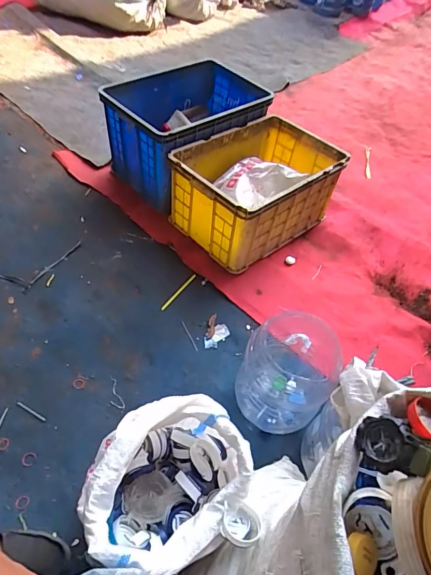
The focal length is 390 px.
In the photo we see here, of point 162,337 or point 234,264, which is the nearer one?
point 162,337

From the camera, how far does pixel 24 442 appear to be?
1122 millimetres

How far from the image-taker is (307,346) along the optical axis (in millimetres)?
1128

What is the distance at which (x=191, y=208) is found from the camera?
1527 mm

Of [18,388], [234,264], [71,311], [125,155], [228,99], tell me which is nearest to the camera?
[18,388]

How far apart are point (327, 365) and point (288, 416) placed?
0.18m

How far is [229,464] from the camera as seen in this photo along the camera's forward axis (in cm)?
80.6

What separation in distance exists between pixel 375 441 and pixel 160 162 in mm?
1411

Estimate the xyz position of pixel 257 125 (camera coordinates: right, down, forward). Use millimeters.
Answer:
(185, -713, 1716)

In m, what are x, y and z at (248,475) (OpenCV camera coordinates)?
(0.057, 0.326, 0.677)

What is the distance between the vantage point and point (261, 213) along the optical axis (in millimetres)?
1291

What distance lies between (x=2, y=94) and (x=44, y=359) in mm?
1862

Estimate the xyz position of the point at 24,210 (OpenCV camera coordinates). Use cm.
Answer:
(-83.6, -33.8, 170.7)

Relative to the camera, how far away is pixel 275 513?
69.4cm

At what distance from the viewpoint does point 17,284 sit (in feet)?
4.66

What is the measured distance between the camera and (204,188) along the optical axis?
4.504ft

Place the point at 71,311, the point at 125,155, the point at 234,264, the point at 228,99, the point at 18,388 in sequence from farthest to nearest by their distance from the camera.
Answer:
1. the point at 228,99
2. the point at 125,155
3. the point at 234,264
4. the point at 71,311
5. the point at 18,388

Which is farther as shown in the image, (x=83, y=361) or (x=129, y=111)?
(x=129, y=111)

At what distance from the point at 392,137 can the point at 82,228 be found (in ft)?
6.28

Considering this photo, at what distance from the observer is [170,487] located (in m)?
0.75

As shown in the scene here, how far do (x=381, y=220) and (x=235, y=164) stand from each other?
0.69 metres

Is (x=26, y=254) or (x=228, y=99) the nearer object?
(x=26, y=254)

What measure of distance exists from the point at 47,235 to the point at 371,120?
6.697ft
